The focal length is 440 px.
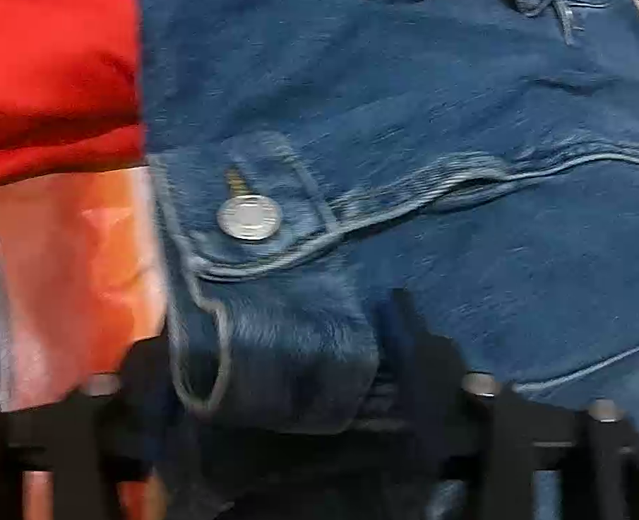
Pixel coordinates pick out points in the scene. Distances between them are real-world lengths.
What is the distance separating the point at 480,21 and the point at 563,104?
6.5cm

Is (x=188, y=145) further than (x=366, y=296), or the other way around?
(x=188, y=145)

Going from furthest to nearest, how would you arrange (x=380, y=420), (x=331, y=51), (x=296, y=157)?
(x=331, y=51) > (x=296, y=157) > (x=380, y=420)

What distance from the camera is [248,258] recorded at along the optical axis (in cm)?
11.8

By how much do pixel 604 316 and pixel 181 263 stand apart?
14.0 centimetres

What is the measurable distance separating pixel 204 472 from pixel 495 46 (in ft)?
0.708

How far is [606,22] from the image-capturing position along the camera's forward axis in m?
0.226

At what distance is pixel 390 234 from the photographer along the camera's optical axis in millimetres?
136

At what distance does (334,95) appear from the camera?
6.24 inches

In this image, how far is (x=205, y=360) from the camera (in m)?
0.095

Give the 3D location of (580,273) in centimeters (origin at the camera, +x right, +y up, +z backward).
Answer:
(9.3, -0.8, -13.5)

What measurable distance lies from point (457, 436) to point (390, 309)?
42mm

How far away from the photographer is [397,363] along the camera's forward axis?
0.095 meters

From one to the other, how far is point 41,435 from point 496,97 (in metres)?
0.194

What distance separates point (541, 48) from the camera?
0.190 metres

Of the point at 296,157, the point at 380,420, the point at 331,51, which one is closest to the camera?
the point at 380,420

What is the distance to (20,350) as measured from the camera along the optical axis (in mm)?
139

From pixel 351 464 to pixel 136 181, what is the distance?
0.514 ft

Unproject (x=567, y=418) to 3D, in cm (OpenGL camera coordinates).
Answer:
(4.9, -3.3, -7.3)

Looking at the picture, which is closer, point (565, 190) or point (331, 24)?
point (565, 190)

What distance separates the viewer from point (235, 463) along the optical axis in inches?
4.32

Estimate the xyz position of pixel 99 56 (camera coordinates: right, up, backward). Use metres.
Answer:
(-0.094, 0.084, -0.153)

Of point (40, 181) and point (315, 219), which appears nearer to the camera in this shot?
point (315, 219)
